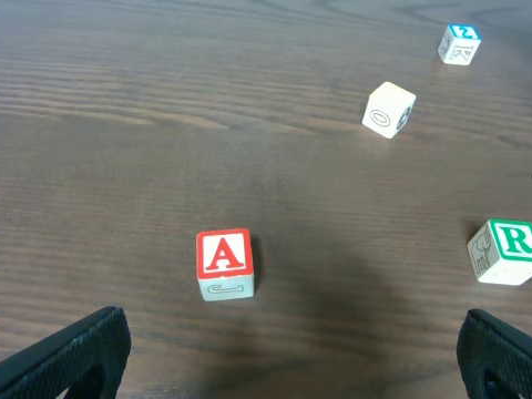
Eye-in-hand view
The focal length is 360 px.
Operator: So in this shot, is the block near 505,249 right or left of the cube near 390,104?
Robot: right
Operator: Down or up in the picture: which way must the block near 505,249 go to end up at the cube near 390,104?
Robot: up
